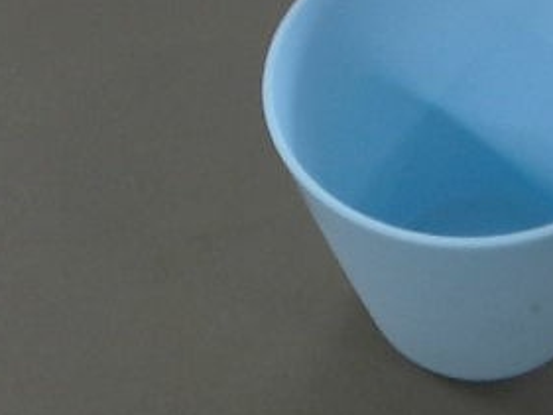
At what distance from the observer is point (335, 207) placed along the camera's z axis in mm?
157

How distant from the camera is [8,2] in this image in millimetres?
323

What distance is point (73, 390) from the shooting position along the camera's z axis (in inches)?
9.40

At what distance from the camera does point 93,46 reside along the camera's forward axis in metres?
0.30

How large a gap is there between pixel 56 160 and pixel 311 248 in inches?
3.34

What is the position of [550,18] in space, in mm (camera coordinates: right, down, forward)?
(57, -39, 184)

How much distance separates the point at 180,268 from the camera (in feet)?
0.83

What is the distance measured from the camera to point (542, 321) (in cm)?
18.4

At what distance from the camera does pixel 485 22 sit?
19.1 cm

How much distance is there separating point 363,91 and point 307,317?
0.223ft

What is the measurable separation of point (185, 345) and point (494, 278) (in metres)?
0.10

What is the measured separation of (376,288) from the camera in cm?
18.5

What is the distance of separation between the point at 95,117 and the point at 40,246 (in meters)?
0.05

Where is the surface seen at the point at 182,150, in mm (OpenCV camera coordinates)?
(-27, -17, 274)

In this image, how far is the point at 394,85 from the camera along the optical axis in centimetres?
19.8

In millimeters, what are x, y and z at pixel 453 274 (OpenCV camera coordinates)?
(31, 12, 161)

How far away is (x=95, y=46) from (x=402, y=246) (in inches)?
7.00
